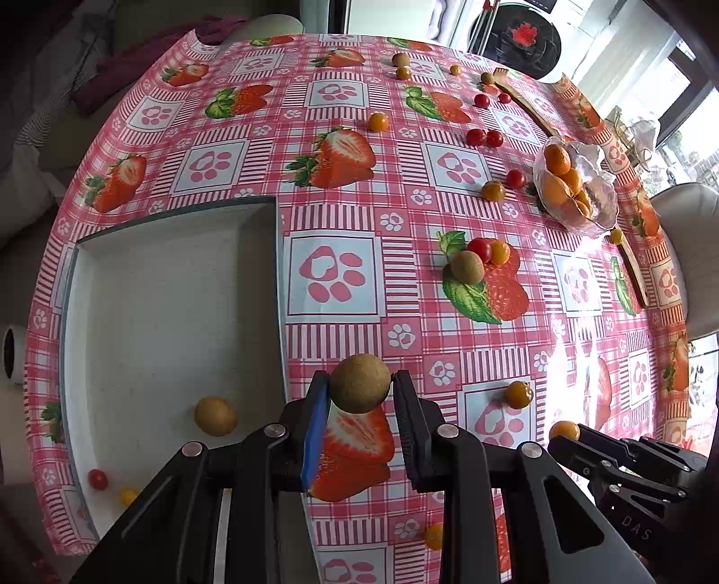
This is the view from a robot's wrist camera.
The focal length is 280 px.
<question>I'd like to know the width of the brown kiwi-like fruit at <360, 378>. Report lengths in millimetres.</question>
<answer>Roughly 25 mm.</answer>
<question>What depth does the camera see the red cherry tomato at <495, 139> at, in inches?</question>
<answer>Roughly 10.0 in.</answer>
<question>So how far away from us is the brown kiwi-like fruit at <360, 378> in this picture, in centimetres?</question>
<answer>Roughly 10.7 cm.</answer>
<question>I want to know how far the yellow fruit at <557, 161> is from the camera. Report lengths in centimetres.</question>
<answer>Roughly 21.8 cm.</answer>
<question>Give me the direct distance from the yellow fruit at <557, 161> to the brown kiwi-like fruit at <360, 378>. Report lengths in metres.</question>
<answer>Roughly 0.308 m.</answer>
